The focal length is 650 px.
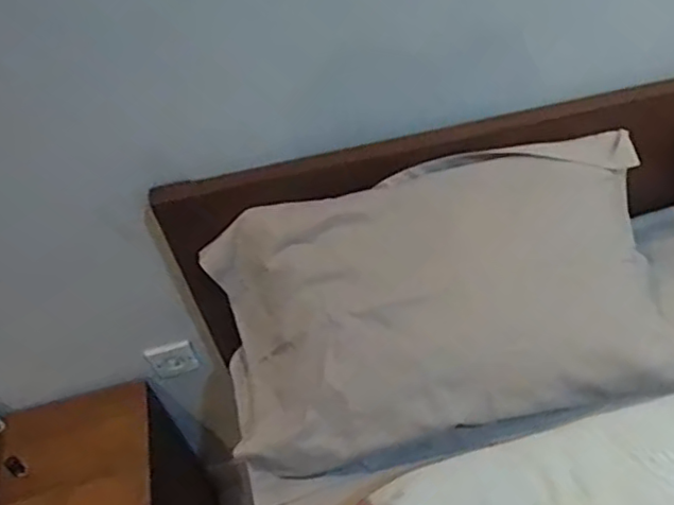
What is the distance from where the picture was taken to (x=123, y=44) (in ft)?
2.272

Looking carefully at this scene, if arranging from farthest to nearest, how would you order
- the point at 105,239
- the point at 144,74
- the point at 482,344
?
1. the point at 105,239
2. the point at 482,344
3. the point at 144,74

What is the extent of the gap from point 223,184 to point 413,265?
0.303 m

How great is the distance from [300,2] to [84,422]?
83.1 centimetres

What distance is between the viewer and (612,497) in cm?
70.9

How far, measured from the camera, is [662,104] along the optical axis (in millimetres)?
1013

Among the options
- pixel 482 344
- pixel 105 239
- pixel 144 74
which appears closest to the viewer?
pixel 144 74

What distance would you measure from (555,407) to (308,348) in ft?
1.195

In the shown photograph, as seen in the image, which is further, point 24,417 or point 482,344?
point 24,417

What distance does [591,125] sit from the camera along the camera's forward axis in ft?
3.356

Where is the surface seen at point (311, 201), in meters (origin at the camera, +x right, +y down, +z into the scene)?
(-0.036, -0.077, 1.004)

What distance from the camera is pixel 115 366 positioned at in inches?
47.70

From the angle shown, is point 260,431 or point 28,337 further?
point 28,337

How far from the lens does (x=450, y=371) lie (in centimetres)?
89.8

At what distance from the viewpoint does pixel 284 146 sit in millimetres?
1048

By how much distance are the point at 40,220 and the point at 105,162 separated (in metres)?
0.134

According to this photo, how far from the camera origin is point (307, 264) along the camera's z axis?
3.129ft

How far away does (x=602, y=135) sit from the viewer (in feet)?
3.347

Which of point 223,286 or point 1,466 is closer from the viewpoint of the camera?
point 223,286

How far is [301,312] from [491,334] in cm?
27.3

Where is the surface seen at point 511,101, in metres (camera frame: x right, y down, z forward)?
(0.334, -0.288, 1.232)

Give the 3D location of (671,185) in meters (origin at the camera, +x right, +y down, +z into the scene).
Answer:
(0.598, -0.121, 1.116)

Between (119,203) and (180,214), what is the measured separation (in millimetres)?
83
